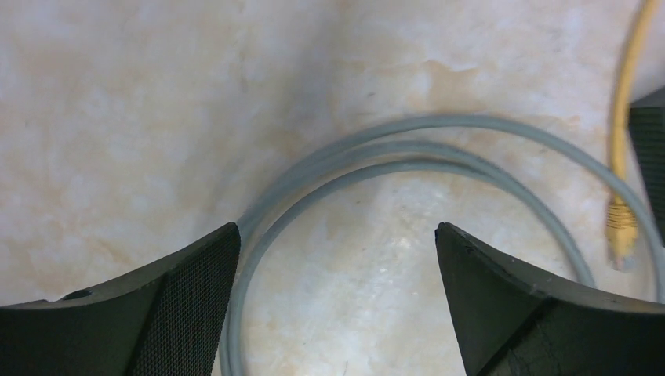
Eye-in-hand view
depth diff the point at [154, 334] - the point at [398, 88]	-11 centimetres
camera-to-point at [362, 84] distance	18 centimetres
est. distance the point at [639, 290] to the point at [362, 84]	23 centimetres
